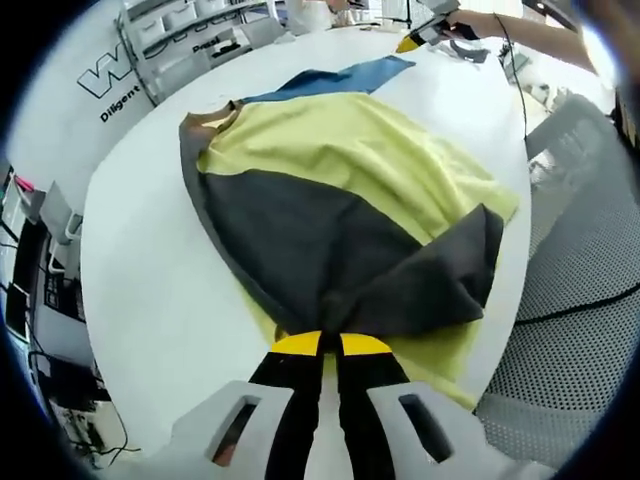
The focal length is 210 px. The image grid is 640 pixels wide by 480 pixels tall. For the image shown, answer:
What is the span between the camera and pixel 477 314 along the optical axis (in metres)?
0.087

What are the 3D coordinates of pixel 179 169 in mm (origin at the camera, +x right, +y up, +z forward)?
(-204, 98, 234)

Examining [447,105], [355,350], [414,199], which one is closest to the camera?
[355,350]

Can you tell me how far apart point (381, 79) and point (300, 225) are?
0.331 m

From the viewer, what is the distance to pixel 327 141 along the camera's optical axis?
20.1cm

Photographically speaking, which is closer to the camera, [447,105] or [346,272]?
[346,272]

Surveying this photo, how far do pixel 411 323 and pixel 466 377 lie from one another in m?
0.067

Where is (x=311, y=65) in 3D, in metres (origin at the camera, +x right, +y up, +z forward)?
(-0.033, 0.412, 0.377)

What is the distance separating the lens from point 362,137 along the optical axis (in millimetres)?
205

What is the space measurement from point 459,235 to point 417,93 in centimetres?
29.7

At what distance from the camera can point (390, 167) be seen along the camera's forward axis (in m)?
0.180

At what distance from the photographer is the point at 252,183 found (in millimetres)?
180

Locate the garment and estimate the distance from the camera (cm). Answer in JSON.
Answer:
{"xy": [330, 200], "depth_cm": 16.0}

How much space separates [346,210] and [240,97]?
1.177 ft

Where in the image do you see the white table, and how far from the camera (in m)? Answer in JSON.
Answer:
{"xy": [150, 290], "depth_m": 0.152}

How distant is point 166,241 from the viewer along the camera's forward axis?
176mm

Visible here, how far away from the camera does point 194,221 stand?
182 mm

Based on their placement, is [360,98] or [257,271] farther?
[360,98]

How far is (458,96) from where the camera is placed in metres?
0.259
